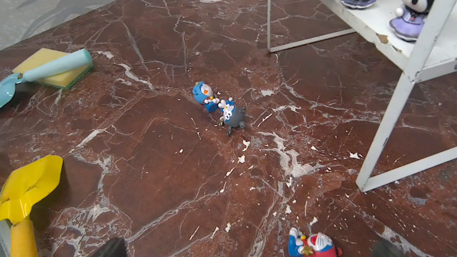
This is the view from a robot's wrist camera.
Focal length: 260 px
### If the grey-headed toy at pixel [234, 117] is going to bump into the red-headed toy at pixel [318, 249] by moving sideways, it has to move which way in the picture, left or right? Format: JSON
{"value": "right"}

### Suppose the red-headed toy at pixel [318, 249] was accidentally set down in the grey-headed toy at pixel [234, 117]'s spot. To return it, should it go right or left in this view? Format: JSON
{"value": "right"}

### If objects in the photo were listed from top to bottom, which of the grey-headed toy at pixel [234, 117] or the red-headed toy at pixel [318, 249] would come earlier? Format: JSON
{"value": "the grey-headed toy"}

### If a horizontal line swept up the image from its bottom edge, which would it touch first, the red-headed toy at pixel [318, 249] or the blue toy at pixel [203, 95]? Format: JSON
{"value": "the red-headed toy"}

